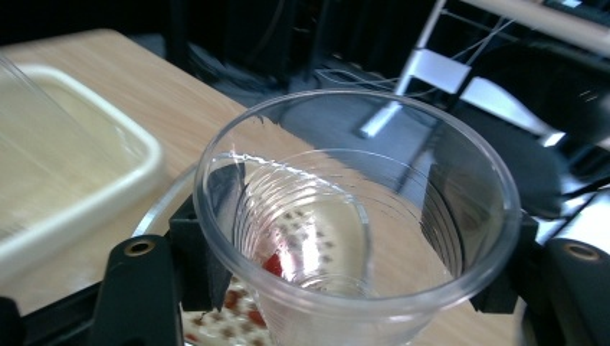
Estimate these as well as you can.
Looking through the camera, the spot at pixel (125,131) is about 0.23 m away.
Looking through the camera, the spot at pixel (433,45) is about 1.71 m away.
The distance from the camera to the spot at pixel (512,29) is 1.51 m.
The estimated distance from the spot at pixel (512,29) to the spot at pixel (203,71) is 1.55 m.
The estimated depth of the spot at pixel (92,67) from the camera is 0.51 m.
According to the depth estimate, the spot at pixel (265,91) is 1.68 m from the camera.
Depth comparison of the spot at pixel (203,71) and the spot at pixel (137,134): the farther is the spot at pixel (203,71).
